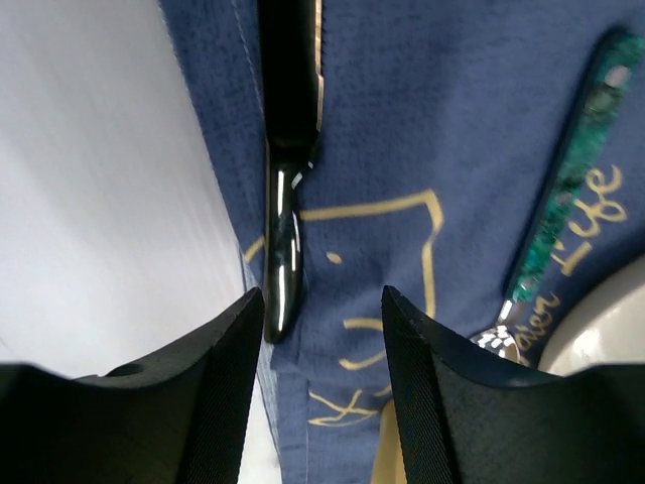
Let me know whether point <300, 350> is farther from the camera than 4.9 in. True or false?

true

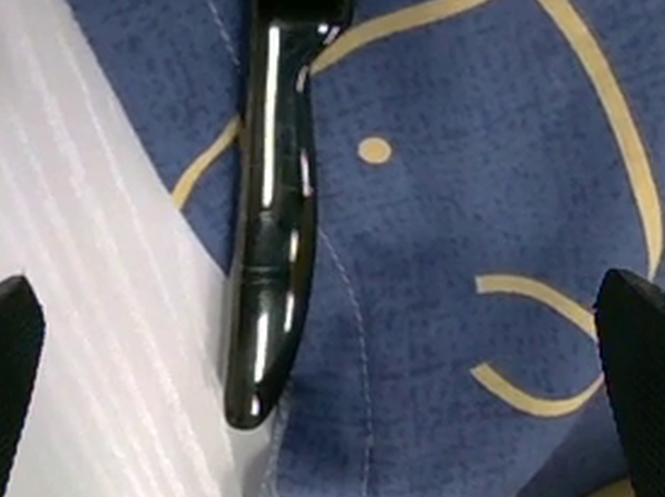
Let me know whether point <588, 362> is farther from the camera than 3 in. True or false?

true

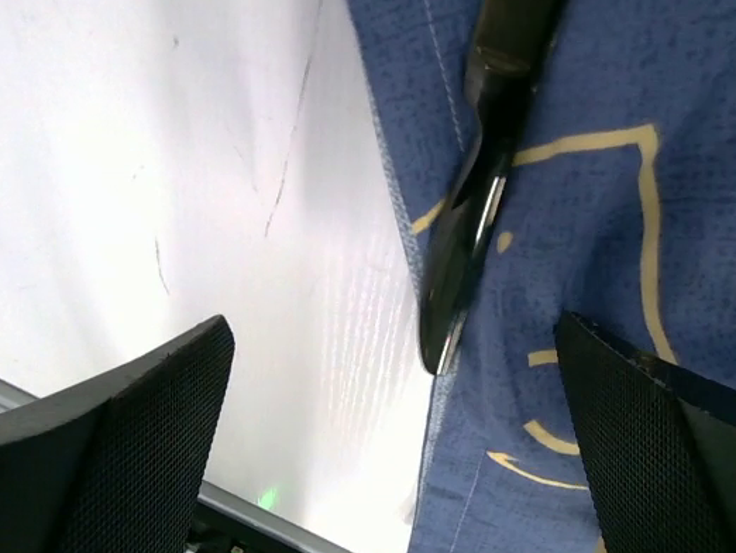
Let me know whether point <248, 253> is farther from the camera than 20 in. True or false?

false

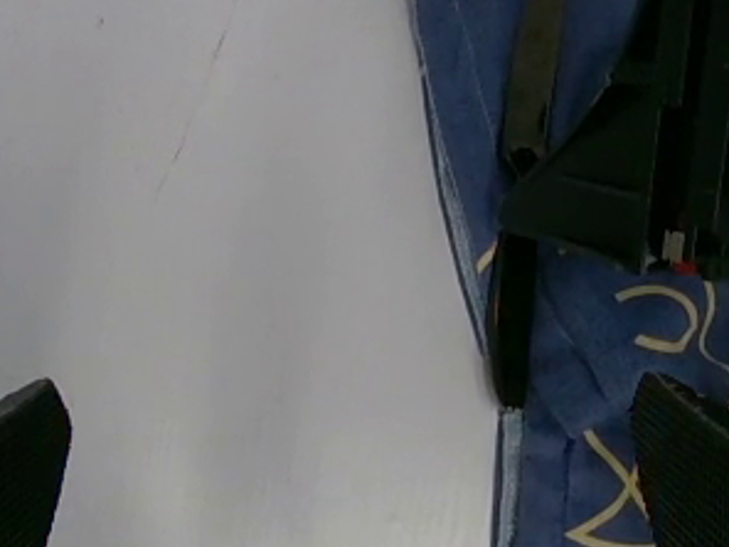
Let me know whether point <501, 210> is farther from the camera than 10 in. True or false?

true

